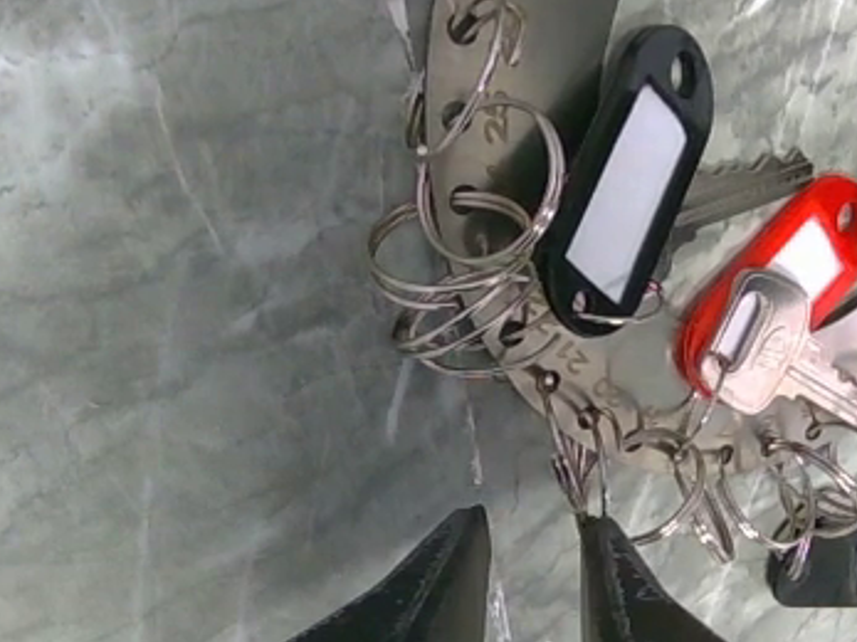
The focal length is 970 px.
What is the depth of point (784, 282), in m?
0.17
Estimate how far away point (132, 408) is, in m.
0.13
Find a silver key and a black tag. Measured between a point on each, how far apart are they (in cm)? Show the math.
Silver key: at (761, 359), depth ≈ 17.5 cm
Black tag: at (635, 164), depth ≈ 14.1 cm
Gap in the image plane ≈ 3.6 cm
Depth gap = 17.5 - 14.1 = 3.4 cm
Total distance = √(gap in the image plane² + depth gap²) = √(3.6² + 3.4²) = 5.0 cm
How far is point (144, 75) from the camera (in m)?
0.11
